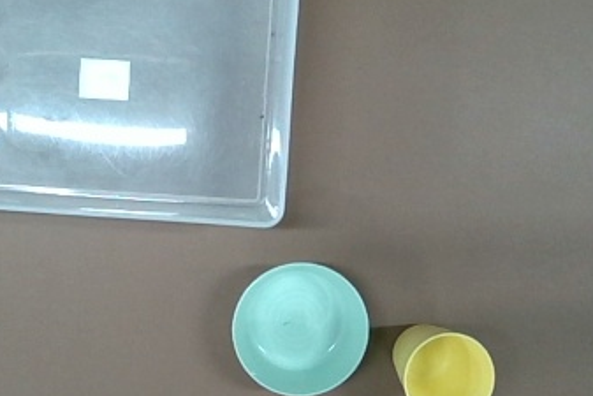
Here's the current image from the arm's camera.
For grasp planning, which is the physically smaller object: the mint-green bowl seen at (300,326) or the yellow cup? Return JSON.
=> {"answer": "yellow cup"}
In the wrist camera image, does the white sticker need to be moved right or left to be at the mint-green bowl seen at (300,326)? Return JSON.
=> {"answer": "right"}
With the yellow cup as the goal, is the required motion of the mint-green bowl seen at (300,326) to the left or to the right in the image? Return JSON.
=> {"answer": "right"}
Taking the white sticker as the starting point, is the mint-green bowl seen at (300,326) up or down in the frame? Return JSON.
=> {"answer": "down"}
